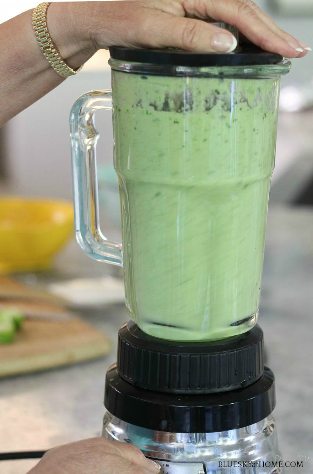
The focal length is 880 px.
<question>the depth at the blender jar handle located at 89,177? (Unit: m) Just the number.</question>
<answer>0.690</answer>
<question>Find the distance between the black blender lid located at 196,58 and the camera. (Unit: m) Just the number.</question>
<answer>0.576</answer>
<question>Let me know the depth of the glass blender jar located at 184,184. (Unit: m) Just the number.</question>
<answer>0.604</answer>
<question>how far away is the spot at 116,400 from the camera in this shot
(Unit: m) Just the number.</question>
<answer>0.647</answer>
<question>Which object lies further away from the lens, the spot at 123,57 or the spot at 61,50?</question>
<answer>spot at 61,50</answer>
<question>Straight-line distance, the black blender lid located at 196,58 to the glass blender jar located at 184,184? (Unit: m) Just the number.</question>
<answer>0.086</answer>
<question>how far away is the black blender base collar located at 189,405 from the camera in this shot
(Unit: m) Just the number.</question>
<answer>0.618</answer>
